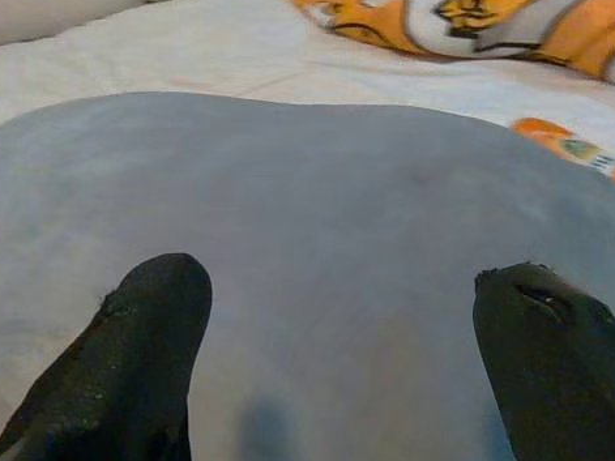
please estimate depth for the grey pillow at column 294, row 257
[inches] ~7.0 inches
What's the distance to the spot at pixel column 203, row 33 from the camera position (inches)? ~33.0 inches
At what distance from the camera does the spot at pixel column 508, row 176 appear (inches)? ~8.0 inches
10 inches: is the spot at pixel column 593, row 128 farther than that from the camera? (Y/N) Y
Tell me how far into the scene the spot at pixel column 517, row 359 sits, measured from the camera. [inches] ~3.4 inches
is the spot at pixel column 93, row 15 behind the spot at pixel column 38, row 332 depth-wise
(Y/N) Y
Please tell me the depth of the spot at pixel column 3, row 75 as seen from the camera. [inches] ~33.5 inches
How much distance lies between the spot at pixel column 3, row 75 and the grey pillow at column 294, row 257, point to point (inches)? ~34.0 inches
